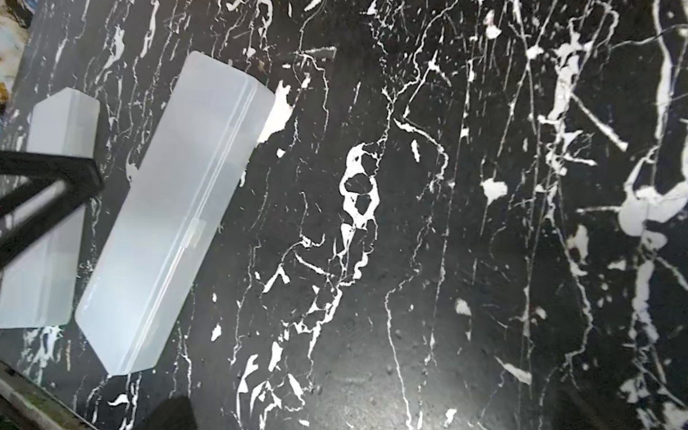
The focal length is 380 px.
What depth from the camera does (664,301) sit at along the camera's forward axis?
0.133m

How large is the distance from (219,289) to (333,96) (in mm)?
137

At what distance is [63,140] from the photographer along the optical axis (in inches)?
14.27

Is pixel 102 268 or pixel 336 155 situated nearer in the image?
pixel 336 155

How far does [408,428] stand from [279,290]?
10.0 cm

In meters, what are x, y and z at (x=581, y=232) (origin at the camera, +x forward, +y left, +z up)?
(0.151, -0.098, -0.006)

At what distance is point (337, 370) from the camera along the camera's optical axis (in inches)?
7.96

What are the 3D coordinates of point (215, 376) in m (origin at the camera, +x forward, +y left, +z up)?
(0.248, 0.078, -0.092)

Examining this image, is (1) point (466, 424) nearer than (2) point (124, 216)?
Yes

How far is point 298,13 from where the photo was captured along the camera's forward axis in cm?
26.4

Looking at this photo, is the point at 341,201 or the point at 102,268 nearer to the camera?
the point at 341,201

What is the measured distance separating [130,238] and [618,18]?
0.307 meters

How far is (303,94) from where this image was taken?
249 mm

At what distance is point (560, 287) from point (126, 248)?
0.268 m

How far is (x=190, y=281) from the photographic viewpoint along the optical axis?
273mm

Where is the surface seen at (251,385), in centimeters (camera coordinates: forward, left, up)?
(23.1, 5.2, -9.1)

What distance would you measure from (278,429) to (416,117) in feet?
0.569

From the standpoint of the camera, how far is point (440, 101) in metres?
0.195

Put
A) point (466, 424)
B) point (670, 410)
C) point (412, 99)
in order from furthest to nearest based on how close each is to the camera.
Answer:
1. point (412, 99)
2. point (466, 424)
3. point (670, 410)

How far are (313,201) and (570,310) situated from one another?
14.2 centimetres

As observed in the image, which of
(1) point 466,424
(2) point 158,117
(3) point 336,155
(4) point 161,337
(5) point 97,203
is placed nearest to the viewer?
(1) point 466,424

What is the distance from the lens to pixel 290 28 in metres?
0.266

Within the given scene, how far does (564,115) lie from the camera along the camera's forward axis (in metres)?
0.161
